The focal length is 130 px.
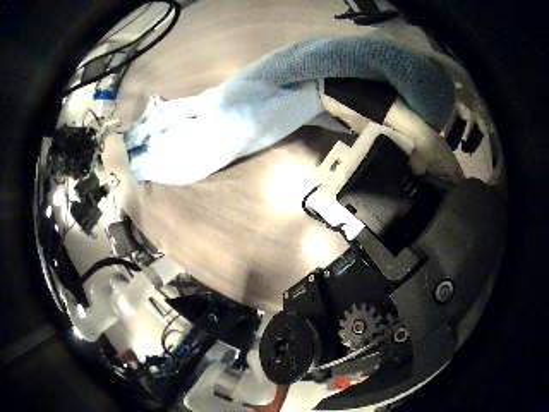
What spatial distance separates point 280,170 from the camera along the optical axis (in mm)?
162

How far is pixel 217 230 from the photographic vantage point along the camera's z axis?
0.728 ft

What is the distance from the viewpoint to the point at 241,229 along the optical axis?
0.672ft

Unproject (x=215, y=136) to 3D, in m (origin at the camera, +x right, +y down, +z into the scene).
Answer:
(-0.081, -0.099, 0.173)

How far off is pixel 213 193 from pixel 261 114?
0.459ft

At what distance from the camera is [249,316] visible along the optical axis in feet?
1.28

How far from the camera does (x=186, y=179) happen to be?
205 mm

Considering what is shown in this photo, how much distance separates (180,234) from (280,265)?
236 millimetres

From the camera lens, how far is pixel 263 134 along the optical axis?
15.6cm

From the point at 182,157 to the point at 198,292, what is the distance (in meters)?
0.64

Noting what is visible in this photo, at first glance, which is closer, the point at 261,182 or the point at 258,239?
the point at 261,182

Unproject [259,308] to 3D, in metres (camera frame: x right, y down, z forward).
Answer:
(-0.023, 0.250, 0.254)

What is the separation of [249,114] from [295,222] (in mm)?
161

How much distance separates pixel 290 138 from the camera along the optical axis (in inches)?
5.85

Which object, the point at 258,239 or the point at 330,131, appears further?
the point at 258,239

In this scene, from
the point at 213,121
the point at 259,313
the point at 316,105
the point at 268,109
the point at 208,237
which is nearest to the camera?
the point at 316,105

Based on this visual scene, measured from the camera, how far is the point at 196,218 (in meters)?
0.23

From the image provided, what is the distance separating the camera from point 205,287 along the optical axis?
451mm

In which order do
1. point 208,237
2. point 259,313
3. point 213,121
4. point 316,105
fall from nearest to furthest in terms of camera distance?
point 316,105 < point 213,121 < point 208,237 < point 259,313

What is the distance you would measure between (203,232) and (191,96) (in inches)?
10.28

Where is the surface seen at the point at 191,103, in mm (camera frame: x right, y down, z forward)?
(-134, -169, 164)

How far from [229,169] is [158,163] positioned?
18.9cm

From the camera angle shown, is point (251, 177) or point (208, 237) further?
point (208, 237)
